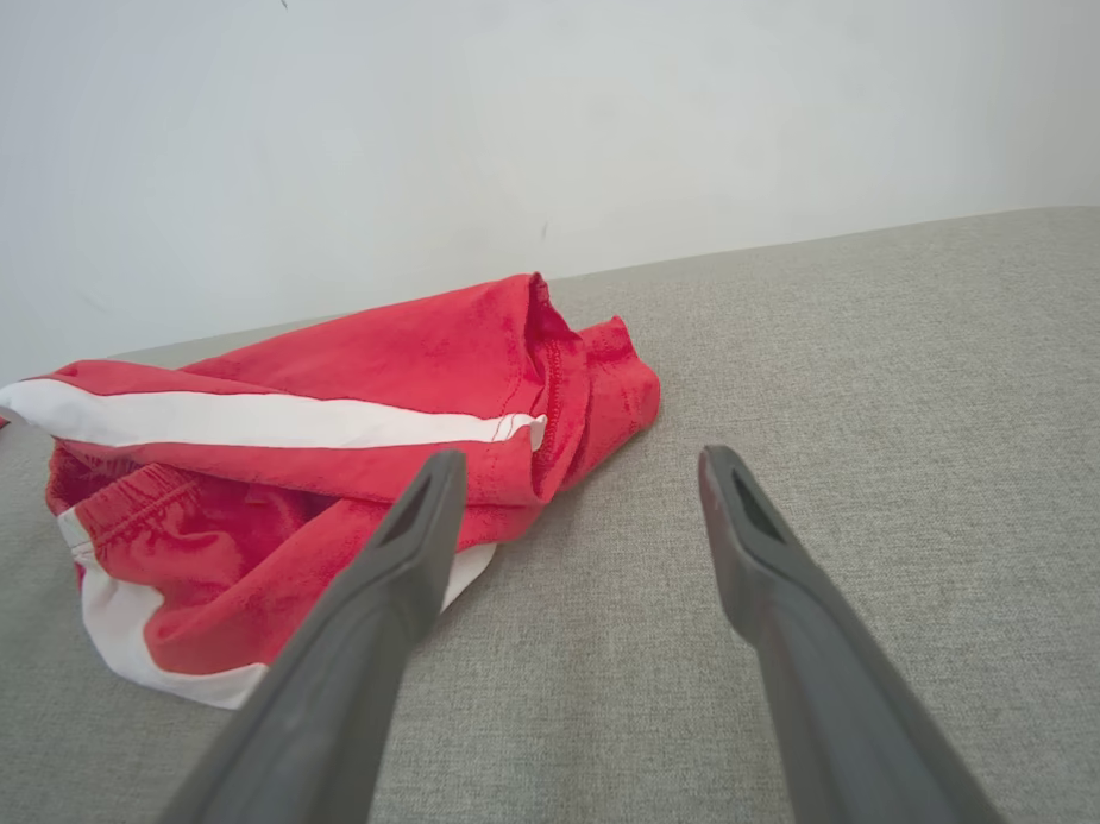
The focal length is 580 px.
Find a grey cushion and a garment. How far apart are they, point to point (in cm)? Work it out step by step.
Grey cushion: pixel (1032, 397), depth ≈ 23.5 cm
Garment: pixel (239, 460), depth ≈ 22.2 cm
Gap across the image ≈ 31.8 cm
Depth gap = 23.5 − 22.2 = 1.3 cm
Straight-line distance = √(gap across the image² + depth gap²) = √(31.8² + 1.3²) = 31.8 cm
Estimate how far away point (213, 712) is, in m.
0.199
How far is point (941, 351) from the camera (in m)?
0.269
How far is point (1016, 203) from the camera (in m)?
0.556
